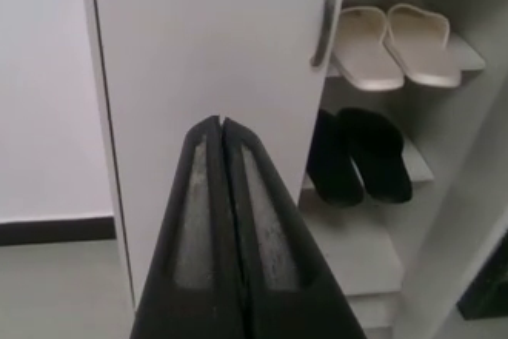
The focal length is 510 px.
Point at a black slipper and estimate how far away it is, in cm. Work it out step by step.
Pixel: (371, 136)
Edge pixels: (355, 164), (402, 142)
Span in the image = √((402 - 355)² + (164 - 142)²) = 52 px
Real span ≈ 8.2 cm
Distance = focal length × real span / span in the image = 510 × 8.2 / 52 = 80.4 cm
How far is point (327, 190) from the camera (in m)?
0.727
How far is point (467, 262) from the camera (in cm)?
68.5
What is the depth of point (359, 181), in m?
0.762
